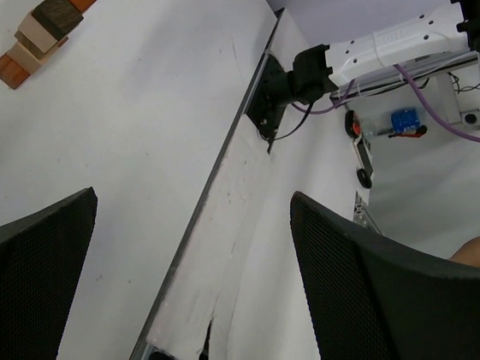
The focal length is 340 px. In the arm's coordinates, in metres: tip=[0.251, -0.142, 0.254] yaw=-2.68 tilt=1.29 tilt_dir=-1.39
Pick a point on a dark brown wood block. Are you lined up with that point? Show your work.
Dark brown wood block: pixel (56, 14)
Going straight down, the gripper lands at: (17, 227)
Offset right in the picture: about -0.028 m, ignoring height (the point only appears right of the landing spot because of the viewpoint)
Offset up in the picture: about 0.171 m
Picture right, in the arm's axes = (cos(yaw), sin(yaw)) = (cos(-2.68), sin(-2.68)) = (-0.895, -0.445)
Picture up, in the arm's axes = (-sin(yaw), cos(yaw)) = (0.445, -0.895)
Move = offset right * picture right + offset up * picture up = -0.028 * (-0.895, -0.445) + 0.171 * (0.445, -0.895) = (0.101, -0.141) m
Goal = tip + move = (0.251, -0.142) + (0.101, -0.141) = (0.352, -0.283) m
Length of the move = sqrt(0.101^2 + (-0.141)^2) = 0.173 m
Lined up (within 0.02 m)? 0.173 >= 0.02, so no
